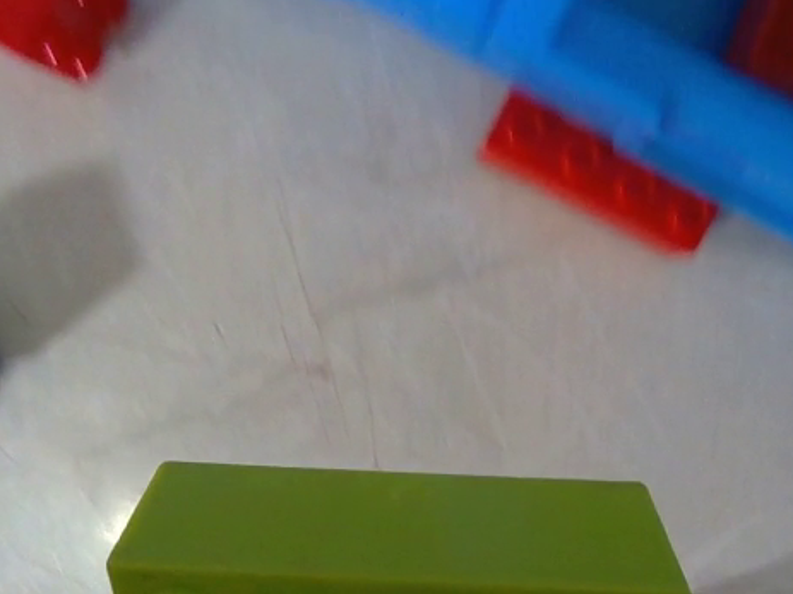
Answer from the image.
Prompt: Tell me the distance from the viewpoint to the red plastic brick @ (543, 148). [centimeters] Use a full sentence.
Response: The estimated depth of the red plastic brick @ (543, 148) from the camera is 17.3 centimeters.

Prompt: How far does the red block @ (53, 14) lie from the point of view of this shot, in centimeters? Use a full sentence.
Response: The red block @ (53, 14) appears at a camera distance of 16.6 centimeters.

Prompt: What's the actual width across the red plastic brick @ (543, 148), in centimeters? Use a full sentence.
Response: To grasp the red plastic brick @ (543, 148), the gripper must open about 1.6 centimeters.

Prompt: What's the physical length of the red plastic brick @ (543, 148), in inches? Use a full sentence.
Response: Taking its longest dimension, the red plastic brick @ (543, 148) measures about 2.4 inches.

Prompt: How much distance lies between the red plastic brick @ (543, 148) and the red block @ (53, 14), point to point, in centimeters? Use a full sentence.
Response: The distance from the red plastic brick @ (543, 148) to the red block @ (53, 14) is 12.7 centimeters.

